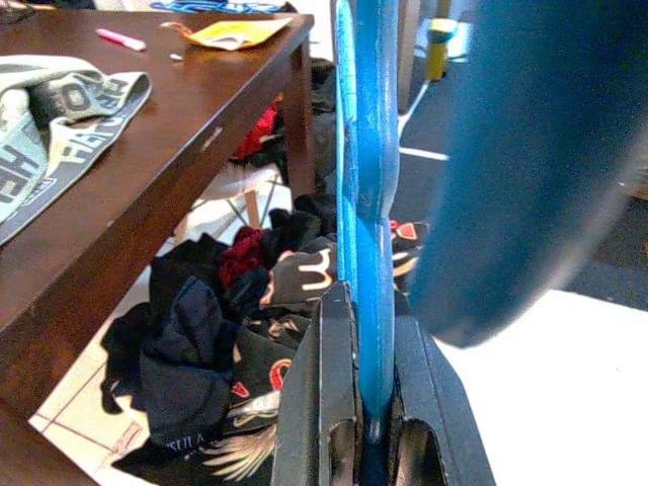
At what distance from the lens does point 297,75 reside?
2.218ft

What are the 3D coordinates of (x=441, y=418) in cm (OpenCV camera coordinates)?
(1.9, 2.9, 6.7)

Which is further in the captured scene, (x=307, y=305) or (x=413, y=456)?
(x=307, y=305)

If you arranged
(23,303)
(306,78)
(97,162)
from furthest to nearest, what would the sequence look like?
(306,78) > (97,162) > (23,303)

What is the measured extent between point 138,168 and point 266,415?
0.235m

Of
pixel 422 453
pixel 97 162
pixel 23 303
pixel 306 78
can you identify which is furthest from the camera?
pixel 306 78

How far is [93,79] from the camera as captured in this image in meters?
0.399

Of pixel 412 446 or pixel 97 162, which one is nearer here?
pixel 412 446

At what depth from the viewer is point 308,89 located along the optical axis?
0.721 m

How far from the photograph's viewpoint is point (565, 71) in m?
0.086

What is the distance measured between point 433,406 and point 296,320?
0.315 m

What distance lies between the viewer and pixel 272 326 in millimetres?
386

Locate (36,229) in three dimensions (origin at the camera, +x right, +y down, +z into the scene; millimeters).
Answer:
(-193, -6, 281)

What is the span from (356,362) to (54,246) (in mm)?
261

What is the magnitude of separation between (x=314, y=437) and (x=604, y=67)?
0.087 meters

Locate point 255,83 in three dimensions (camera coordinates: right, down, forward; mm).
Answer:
(-80, -183, 491)

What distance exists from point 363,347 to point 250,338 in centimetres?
33.4

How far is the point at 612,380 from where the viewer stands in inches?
39.80

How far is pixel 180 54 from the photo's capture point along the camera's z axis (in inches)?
22.41

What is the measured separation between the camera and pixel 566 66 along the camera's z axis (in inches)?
3.36

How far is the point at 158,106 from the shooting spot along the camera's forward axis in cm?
43.4

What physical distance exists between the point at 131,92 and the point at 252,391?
330mm

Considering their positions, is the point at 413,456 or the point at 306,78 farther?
the point at 306,78
